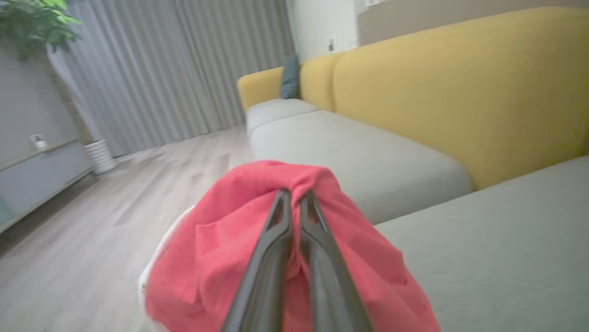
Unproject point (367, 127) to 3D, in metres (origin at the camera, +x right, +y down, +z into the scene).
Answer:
(0.306, -0.204, 0.944)

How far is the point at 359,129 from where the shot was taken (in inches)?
36.37

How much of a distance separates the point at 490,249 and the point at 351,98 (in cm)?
113.3

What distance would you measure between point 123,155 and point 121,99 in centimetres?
81.7

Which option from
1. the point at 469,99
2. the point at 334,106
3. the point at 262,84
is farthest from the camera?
the point at 262,84

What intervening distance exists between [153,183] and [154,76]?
193.9 centimetres

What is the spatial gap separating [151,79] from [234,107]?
117.1 centimetres

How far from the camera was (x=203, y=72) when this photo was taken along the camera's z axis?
3.182m

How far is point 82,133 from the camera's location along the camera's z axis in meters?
2.507

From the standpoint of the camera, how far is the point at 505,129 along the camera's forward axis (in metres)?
0.528

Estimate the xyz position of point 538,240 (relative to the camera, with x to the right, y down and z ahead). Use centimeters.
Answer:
(32.8, 8.7, 28.5)

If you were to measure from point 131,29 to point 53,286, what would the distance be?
3.176 meters

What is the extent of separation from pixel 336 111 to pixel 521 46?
3.797ft

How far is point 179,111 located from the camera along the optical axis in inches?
129.50

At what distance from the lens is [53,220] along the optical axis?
1.677 m

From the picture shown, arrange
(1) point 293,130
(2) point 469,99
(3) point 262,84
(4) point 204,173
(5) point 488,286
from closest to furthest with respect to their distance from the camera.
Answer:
(5) point 488,286 → (2) point 469,99 → (1) point 293,130 → (4) point 204,173 → (3) point 262,84

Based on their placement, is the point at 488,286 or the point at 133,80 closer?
the point at 488,286

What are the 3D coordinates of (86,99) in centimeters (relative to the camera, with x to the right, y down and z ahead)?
(-285.2, -104.6, 295.8)

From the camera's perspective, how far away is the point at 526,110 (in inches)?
19.20

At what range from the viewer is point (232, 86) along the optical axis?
334.4 cm

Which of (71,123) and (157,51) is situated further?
(157,51)

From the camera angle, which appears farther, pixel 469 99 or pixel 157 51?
pixel 157 51

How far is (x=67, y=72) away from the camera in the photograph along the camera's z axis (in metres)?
2.787
